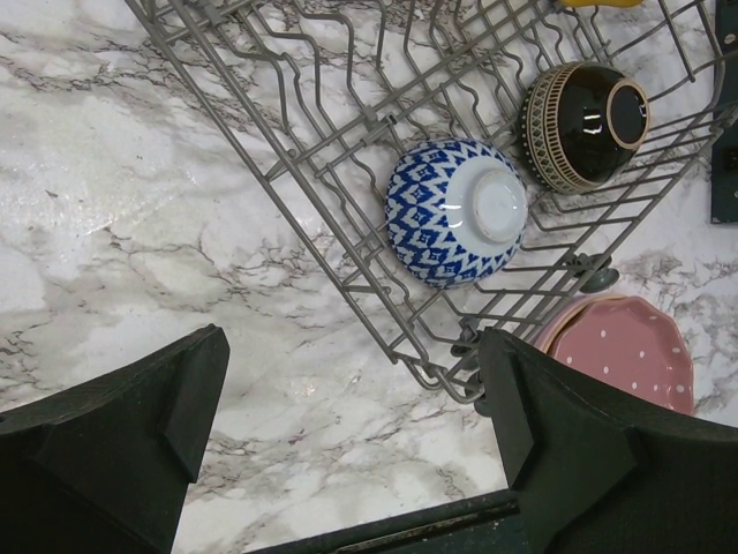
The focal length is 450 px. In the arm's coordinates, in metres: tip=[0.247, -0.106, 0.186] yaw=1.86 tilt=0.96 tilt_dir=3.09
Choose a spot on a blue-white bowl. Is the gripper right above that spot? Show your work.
Blue-white bowl: pixel (457, 207)
Spot straight below the gripper: (253, 311)
Error right in the picture ≈ 0.119 m
Error up in the picture ≈ 0.070 m
Picture right, in the arm's axes = (cos(yaw), sin(yaw)) = (cos(1.86), sin(1.86)) = (-0.285, 0.958)
Picture up, in the arm's axes = (-sin(yaw), cos(yaw)) = (-0.958, -0.285)
Move = error right × picture right + error up × picture up = 0.119 × (-0.285, 0.958) + 0.070 × (-0.958, -0.285) = (-0.101, 0.094) m
Target = tip + move = (0.247, -0.106) + (-0.101, 0.094) = (0.146, -0.012) m
Distance to move = √((-0.101)² + 0.094²) = 0.138 m
Lined up (within 0.02 m)? 0.138 ≥ 0.02, so no
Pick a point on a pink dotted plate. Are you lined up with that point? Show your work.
Pink dotted plate: pixel (624, 343)
Spot straight below the gripper: (253, 311)
Error right in the picture ≈ 0.336 m
Error up in the picture ≈ -0.036 m
Picture right, in the arm's axes = (cos(yaw), sin(yaw)) = (cos(1.86), sin(1.86)) = (-0.285, 0.958)
Picture up, in the arm's axes = (-sin(yaw), cos(yaw)) = (-0.958, -0.285)
Move = error right × picture right + error up × picture up = 0.336 × (-0.285, 0.958) + (-0.036) × (-0.958, -0.285) = (-0.061, 0.332) m
Target = tip + move = (0.247, -0.106) + (-0.061, 0.332) = (0.186, 0.226) m
Distance to move = √((-0.061)² + 0.332²) = 0.338 m
Lined up (within 0.02 m)? 0.338 ≥ 0.02, so no
